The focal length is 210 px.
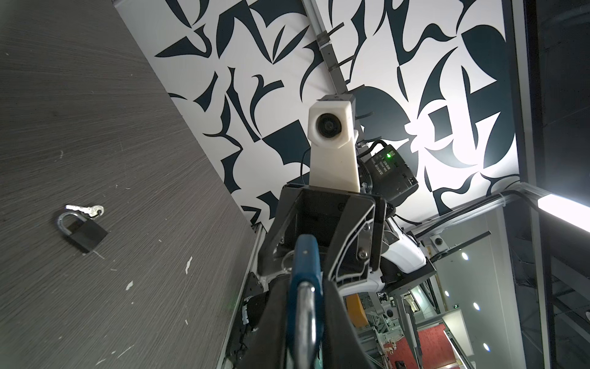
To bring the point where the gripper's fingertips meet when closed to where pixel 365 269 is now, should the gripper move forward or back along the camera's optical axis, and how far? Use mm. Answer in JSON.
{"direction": "forward", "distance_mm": 78}

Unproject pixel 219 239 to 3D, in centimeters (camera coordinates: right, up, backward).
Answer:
(-20.8, -14.8, -51.9)

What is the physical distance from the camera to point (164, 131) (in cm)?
48.6

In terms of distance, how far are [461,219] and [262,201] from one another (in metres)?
0.721

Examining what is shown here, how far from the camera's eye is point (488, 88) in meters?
0.629

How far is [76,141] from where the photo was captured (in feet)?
0.988

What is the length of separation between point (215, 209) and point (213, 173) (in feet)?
0.382

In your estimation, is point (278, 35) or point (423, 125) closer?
point (278, 35)

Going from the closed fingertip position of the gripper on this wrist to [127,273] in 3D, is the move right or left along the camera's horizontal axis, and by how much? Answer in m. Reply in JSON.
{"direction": "left", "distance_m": 0.250}

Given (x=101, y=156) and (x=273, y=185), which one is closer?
(x=101, y=156)

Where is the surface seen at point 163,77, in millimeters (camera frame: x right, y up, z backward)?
(-410, 275, -609)

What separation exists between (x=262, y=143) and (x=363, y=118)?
0.334m

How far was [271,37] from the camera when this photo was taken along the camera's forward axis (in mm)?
582

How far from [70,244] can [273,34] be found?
0.592m

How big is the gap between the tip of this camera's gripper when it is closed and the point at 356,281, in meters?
0.081

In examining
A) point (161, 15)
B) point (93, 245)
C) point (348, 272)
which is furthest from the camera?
point (161, 15)

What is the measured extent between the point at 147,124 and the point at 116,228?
0.231 metres

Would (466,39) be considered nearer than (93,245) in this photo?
No

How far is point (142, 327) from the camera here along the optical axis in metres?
0.286

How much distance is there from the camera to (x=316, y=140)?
0.559ft

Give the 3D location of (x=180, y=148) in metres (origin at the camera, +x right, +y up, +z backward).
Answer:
(-0.307, 0.067, -0.520)

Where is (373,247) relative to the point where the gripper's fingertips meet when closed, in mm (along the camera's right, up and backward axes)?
(63, -8, -88)

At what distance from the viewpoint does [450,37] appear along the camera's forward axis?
584 millimetres

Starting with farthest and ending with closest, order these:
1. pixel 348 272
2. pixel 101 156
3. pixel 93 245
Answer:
pixel 101 156 → pixel 93 245 → pixel 348 272

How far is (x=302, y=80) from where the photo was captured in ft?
2.029

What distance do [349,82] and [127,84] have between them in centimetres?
55.1

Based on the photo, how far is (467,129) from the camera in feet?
2.191
